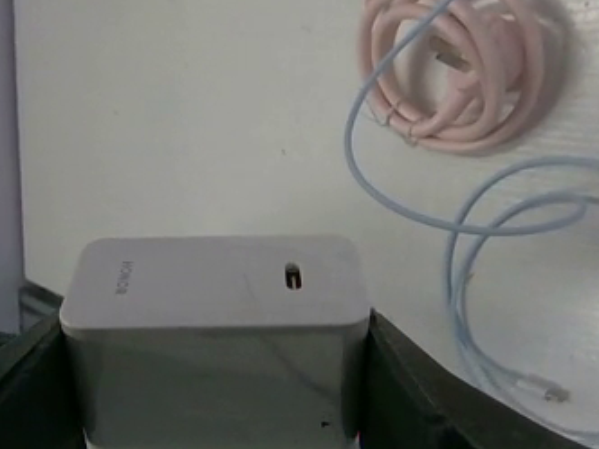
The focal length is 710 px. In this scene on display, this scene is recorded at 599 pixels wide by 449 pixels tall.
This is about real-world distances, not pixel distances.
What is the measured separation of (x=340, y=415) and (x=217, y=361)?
2.6cm

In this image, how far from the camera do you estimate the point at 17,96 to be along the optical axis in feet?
2.427

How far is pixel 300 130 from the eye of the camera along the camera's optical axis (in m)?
0.440

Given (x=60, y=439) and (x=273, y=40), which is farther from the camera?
(x=273, y=40)

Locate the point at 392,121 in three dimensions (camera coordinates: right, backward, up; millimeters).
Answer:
(47, -367, 52)

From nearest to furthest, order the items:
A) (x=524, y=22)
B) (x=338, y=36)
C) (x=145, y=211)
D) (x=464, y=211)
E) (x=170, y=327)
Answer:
(x=170, y=327) → (x=524, y=22) → (x=464, y=211) → (x=338, y=36) → (x=145, y=211)

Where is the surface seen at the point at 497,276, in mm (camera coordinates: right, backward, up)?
(96, -353, -26)

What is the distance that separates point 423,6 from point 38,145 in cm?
50.3

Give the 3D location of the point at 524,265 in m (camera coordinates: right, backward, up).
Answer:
(0.105, -0.342, -0.020)

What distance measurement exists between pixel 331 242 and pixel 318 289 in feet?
0.048

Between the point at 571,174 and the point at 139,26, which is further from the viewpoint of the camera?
the point at 139,26

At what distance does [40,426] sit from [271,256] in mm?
51

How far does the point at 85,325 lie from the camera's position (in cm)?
11.8

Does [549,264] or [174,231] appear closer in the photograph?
[549,264]

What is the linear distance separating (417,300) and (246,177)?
0.154 m

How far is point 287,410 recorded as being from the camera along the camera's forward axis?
0.420ft

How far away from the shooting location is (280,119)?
451 millimetres

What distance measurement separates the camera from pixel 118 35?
0.578 meters

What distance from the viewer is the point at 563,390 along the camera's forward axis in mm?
333

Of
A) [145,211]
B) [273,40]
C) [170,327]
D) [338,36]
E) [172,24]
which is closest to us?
[170,327]

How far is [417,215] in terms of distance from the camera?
381 millimetres

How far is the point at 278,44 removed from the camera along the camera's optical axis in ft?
1.464

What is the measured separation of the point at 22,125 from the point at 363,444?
690 mm
